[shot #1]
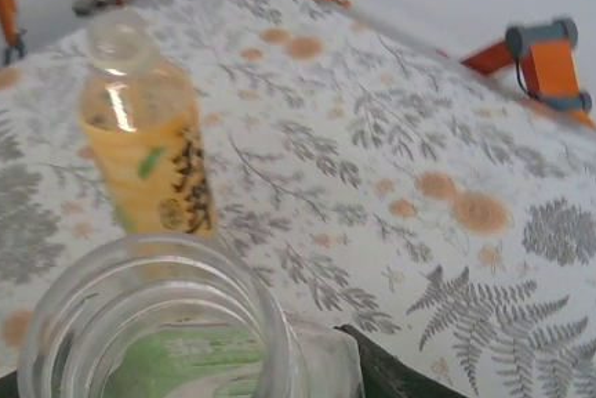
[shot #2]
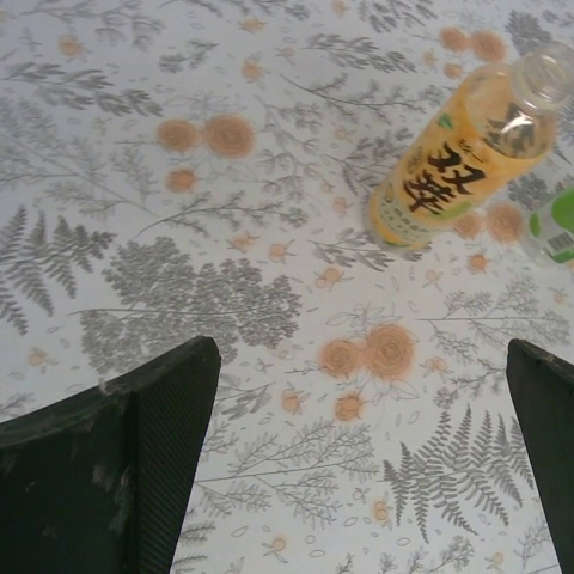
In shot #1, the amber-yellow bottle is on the left.
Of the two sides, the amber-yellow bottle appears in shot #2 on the right.
